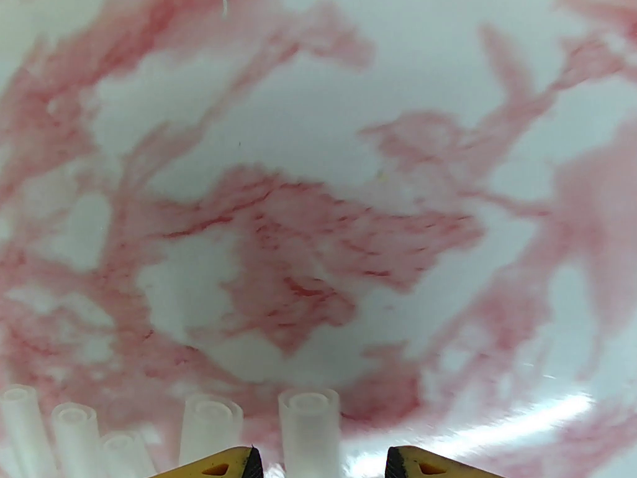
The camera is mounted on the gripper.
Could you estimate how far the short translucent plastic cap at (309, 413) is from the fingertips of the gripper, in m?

0.018

